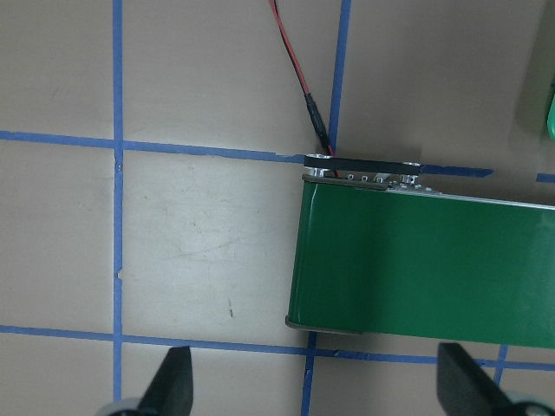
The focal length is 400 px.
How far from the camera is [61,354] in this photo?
501mm

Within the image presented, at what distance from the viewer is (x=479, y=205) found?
1.289 ft

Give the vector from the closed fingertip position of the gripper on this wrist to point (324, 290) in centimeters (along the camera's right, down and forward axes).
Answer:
(3.3, 2.5, 24.9)

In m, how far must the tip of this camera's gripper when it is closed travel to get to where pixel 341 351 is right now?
0.366

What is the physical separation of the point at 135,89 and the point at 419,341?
0.445 meters

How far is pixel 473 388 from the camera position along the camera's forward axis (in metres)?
0.116

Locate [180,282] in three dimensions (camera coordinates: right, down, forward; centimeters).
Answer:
(-11.9, 8.8, 48.3)

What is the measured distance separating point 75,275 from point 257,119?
0.285 meters

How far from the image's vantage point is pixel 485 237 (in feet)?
1.312

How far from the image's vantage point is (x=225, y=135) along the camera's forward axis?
17.62 inches

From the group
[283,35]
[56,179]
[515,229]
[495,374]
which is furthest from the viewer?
[495,374]

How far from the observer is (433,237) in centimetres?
39.9

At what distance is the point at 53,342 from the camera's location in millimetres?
498

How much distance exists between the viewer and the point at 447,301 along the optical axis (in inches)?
16.22

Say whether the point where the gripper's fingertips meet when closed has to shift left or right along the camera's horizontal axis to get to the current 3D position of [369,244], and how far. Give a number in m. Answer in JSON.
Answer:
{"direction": "right", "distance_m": 0.077}

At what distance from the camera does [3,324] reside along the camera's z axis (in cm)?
49.3

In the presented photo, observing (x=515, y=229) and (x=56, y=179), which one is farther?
(x=56, y=179)

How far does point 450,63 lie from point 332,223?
21.9cm

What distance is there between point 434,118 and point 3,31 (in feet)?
1.557

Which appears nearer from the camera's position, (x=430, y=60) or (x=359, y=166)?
(x=359, y=166)

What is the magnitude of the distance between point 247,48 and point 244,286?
0.270 meters

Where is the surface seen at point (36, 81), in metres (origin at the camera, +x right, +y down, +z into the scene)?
(-0.264, -0.140, 0.435)

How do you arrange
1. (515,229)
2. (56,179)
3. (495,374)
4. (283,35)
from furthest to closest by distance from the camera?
(495,374)
(56,179)
(283,35)
(515,229)

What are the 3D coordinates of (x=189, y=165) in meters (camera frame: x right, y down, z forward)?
(-0.102, -0.050, 0.454)

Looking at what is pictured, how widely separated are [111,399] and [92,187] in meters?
0.275

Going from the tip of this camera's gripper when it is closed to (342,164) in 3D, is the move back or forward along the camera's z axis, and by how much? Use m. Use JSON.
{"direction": "forward", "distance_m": 0.233}

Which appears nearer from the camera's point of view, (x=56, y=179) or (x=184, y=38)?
(x=184, y=38)
